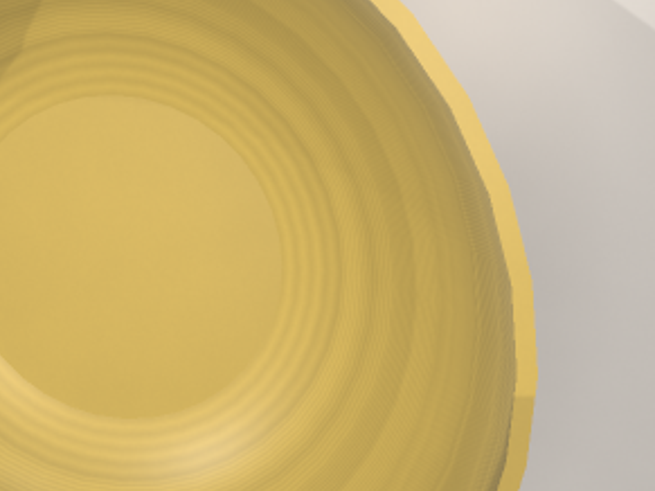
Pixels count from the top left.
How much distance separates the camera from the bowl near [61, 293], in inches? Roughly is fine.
11in

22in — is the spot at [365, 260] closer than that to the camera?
Yes

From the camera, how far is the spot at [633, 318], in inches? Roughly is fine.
11in

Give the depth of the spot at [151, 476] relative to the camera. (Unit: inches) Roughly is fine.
11in

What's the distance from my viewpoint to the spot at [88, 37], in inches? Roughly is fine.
10in

